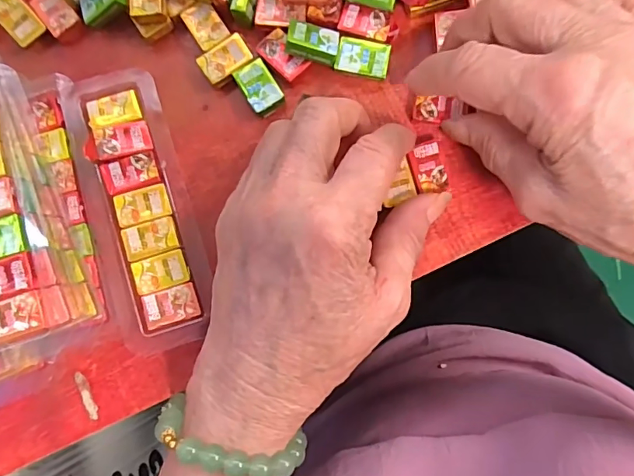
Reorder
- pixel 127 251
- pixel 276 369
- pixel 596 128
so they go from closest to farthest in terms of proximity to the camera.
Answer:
1. pixel 596 128
2. pixel 276 369
3. pixel 127 251

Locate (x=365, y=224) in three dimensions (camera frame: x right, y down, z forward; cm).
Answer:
(1.8, -0.5, 17.4)

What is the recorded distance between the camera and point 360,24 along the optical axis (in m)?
0.229

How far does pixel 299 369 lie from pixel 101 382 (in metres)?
0.116

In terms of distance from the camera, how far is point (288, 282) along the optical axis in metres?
0.172

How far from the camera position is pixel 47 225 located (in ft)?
0.697

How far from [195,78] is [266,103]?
43mm

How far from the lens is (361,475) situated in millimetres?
231

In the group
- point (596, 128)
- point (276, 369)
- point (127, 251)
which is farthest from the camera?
point (127, 251)

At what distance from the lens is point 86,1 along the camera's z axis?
24.3cm

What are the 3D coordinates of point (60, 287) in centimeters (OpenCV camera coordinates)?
(-11.3, 2.2, 20.5)

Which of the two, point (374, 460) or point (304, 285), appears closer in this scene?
point (304, 285)

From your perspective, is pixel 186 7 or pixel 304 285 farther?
pixel 186 7

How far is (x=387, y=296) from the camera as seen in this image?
0.615 ft

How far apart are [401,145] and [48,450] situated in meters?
0.225

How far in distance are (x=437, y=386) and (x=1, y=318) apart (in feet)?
0.822

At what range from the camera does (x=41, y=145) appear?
0.232m

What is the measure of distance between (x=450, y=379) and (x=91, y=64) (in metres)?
0.289

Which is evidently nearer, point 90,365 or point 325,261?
point 325,261

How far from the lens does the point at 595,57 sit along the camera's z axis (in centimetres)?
14.5

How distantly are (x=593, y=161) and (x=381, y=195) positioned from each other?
0.236 feet

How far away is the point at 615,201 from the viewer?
0.151 m

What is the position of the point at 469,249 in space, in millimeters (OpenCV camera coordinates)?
(73, 5, 223)
